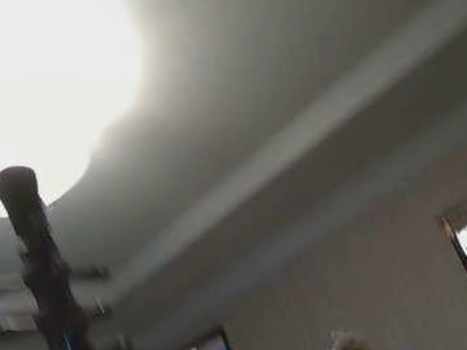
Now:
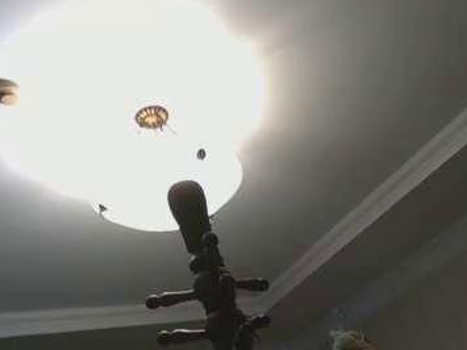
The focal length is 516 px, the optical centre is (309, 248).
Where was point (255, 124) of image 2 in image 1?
[103, 103]
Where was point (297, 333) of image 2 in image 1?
[151, 322]
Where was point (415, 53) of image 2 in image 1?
[270, 45]
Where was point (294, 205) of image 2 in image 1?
[146, 190]
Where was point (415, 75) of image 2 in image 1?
[270, 67]
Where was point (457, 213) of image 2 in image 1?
[310, 204]
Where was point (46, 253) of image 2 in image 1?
out of view
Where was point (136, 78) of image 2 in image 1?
out of view
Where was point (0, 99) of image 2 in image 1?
out of view
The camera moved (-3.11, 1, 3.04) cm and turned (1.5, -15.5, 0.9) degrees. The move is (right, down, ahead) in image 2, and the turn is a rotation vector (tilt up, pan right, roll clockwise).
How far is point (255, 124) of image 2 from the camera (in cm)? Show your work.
In image 1: (103, 103)
Lens distortion: small
Without the rotation = (103, 103) rotated by (-1.5, 15.5, -0.9) degrees = (251, 129)
Shift in y = 129 − 124 = 5 px, too small to triangulate
Estimated depth ≈ 244.9 cm
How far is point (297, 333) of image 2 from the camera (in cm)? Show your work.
In image 1: (151, 322)
Lens distortion: small
Without the rotation = (151, 322) rotated by (-1.5, 15.5, -0.9) degrees = (296, 334)
Shift in x = 296 − 297 = -1 px, too small to triangulate
Estimated depth ≈ 545.6 cm
